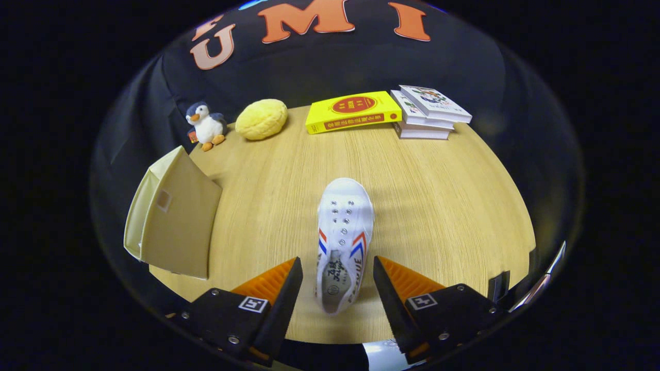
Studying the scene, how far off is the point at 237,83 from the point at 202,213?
0.676m

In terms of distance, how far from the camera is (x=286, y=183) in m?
0.350

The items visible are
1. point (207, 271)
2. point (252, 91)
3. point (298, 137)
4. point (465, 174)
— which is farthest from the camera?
point (252, 91)

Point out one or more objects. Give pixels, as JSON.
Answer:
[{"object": "white shoe", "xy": [343, 242]}, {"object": "storage box", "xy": [172, 219]}]

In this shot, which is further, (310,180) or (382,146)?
(382,146)

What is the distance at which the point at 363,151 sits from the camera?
1.256 feet

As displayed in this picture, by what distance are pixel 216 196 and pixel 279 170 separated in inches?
6.80

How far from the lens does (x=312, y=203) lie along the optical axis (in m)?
0.316

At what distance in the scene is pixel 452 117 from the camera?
332mm

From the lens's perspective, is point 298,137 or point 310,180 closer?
point 310,180

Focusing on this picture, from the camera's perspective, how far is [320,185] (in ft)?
1.110

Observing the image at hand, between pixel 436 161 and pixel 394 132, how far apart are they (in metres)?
0.154

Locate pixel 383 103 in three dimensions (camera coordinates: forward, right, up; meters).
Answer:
(0.399, 0.135, 0.283)

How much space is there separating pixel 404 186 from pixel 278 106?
421 millimetres

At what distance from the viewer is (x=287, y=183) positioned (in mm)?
351

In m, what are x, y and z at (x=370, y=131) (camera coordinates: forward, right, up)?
(0.432, 0.098, 0.193)

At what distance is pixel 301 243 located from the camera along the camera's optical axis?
0.271 m

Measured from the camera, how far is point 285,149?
0.421 meters
